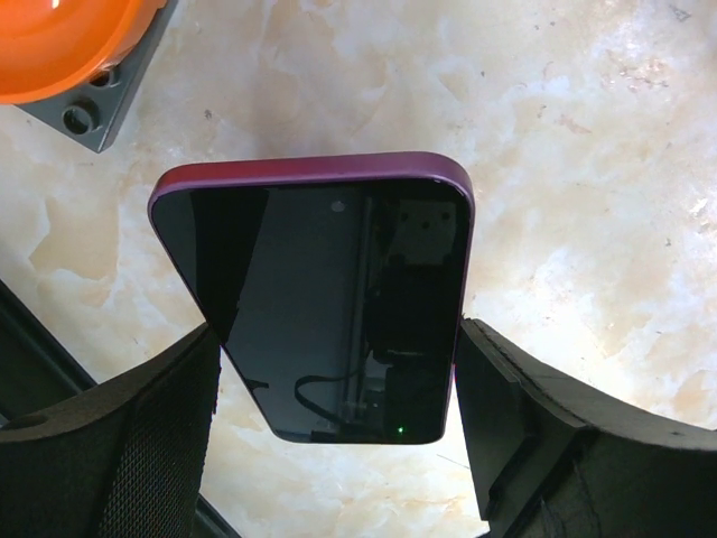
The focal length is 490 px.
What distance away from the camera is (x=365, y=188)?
9.4 centimetres

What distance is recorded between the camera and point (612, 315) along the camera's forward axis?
7.52 inches

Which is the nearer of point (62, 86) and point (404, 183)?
point (404, 183)

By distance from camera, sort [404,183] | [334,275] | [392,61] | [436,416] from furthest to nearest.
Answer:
[436,416] → [392,61] → [334,275] → [404,183]

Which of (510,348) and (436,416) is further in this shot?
(436,416)

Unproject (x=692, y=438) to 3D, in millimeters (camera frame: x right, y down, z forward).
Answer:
(44, 22, 64)

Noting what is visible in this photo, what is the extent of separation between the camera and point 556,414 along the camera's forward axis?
3.28 inches

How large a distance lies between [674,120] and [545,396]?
115mm

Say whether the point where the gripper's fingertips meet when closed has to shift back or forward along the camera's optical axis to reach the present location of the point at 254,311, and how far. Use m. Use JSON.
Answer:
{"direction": "back", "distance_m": 0.024}

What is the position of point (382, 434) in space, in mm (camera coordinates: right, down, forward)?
(9, 60, 176)

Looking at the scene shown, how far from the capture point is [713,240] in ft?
0.577

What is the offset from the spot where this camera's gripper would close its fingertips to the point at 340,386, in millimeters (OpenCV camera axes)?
(-1, 18, 4)

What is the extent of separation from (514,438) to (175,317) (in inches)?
5.30

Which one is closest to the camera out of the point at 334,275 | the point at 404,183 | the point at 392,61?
the point at 404,183

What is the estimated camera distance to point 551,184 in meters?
0.164

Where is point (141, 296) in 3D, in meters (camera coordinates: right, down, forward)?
(-0.082, 0.010, 0.181)

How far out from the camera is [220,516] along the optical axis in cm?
24.8

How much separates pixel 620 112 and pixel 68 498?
17.0cm

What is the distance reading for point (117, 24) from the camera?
11.2 cm

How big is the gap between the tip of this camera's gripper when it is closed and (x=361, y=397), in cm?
2.5

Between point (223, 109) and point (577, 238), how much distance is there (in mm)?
128

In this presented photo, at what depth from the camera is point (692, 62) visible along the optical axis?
14.6cm

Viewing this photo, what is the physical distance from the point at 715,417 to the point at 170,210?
0.247 meters

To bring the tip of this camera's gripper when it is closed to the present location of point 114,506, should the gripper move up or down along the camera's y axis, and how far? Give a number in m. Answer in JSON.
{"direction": "down", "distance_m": 0.017}

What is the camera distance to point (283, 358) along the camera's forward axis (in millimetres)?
142

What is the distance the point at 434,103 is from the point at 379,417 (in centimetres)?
10.5

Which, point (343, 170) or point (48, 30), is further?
point (48, 30)
